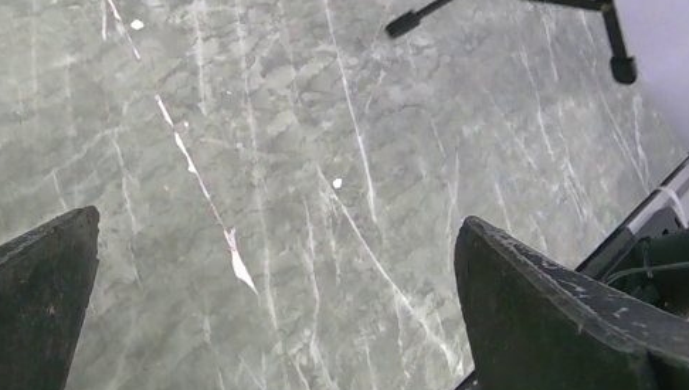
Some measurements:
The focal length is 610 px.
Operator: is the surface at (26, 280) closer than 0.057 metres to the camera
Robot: No
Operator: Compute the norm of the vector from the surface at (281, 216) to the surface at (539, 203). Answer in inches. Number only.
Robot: 9.6
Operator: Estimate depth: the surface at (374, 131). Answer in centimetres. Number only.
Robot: 40.0
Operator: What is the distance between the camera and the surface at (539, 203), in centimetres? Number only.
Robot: 48.7
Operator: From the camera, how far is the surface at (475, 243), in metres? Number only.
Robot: 0.135
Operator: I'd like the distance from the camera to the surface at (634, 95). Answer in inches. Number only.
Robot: 27.2
